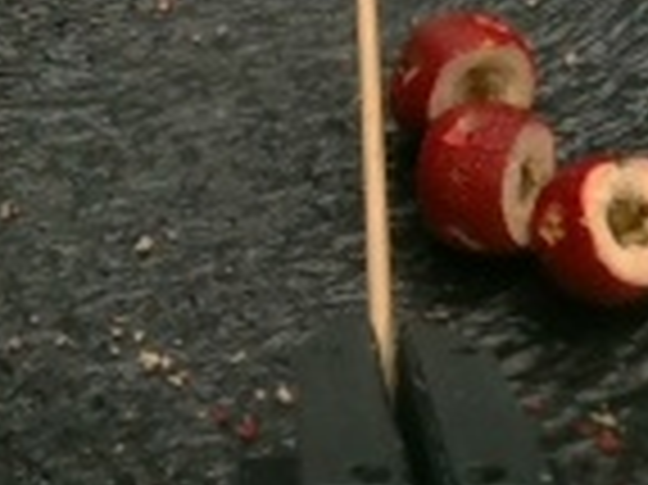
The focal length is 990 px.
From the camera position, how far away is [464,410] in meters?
0.088

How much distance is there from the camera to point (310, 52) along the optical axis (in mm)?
245

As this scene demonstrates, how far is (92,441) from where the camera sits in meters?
0.167

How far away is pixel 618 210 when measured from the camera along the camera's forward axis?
198 mm

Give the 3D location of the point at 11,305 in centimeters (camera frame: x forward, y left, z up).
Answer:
(18.4, 5.9, -1.2)

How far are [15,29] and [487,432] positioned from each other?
18.0 centimetres

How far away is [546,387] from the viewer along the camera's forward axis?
18.8 cm

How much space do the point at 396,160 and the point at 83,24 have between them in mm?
80

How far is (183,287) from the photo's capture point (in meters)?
0.196

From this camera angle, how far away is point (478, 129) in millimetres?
192

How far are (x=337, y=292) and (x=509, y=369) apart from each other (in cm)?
3.7

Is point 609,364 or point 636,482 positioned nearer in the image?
point 636,482

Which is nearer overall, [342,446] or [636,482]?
[342,446]

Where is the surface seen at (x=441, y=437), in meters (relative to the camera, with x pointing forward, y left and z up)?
(0.084, -0.010, -0.017)

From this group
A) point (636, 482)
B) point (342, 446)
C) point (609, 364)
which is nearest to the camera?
point (342, 446)

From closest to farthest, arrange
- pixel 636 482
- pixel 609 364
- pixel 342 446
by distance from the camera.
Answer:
pixel 342 446 < pixel 636 482 < pixel 609 364

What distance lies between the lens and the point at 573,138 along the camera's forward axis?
0.767 feet

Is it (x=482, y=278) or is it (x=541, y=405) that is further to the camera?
(x=482, y=278)

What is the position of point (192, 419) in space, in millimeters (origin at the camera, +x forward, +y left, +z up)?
(175, 24, -32)

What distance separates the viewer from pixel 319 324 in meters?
0.194

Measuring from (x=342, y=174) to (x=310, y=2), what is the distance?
0.178 ft

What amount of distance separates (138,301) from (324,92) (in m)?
0.074

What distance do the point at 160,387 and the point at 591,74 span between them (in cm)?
13.1
